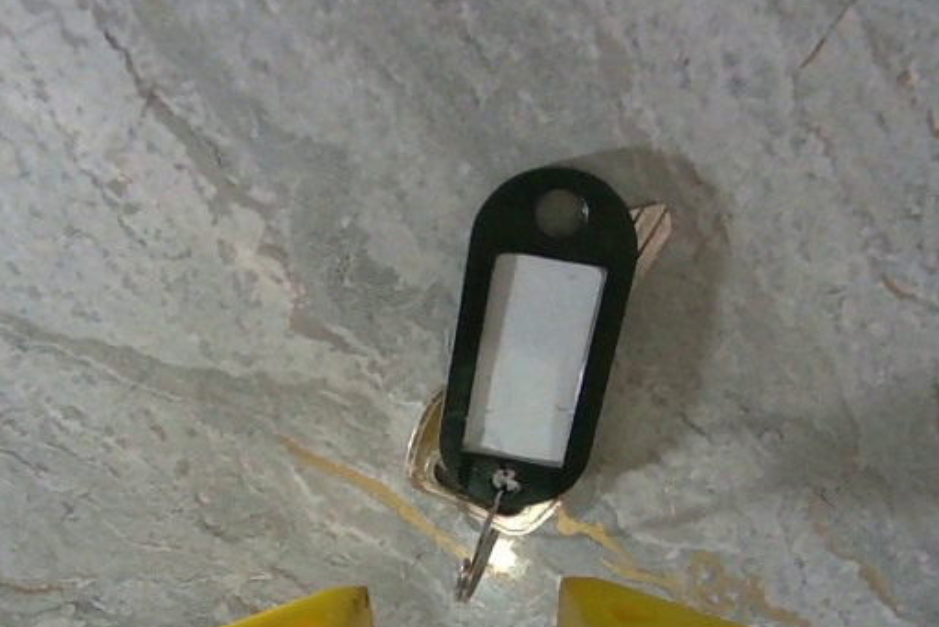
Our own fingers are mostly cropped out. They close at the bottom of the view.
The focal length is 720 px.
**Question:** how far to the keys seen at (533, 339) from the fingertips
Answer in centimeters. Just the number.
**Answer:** 3.8

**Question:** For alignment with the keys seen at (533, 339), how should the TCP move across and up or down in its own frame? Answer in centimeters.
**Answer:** 1.0 to the right / 3.0 up

